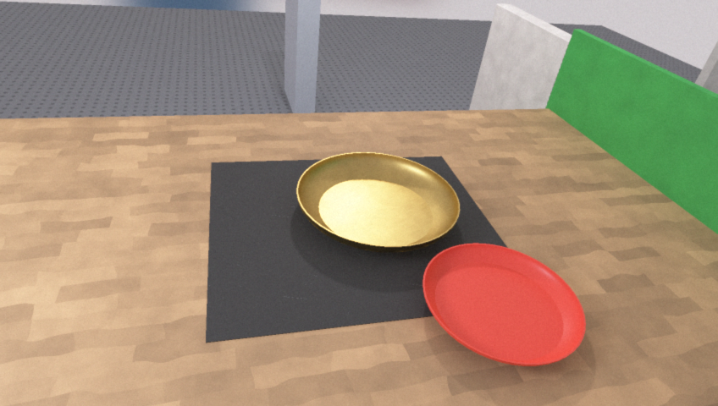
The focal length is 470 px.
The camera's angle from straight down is 55°.
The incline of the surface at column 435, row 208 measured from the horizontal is 25°.
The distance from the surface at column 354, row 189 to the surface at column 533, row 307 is 34.5 cm.
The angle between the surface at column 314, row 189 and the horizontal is 31°.
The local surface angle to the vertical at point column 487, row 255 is 49°.
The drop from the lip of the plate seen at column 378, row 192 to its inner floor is 3.4 cm.
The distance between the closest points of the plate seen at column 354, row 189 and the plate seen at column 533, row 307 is 1.8 cm.
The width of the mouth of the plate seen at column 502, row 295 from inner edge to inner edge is 20.2 cm.
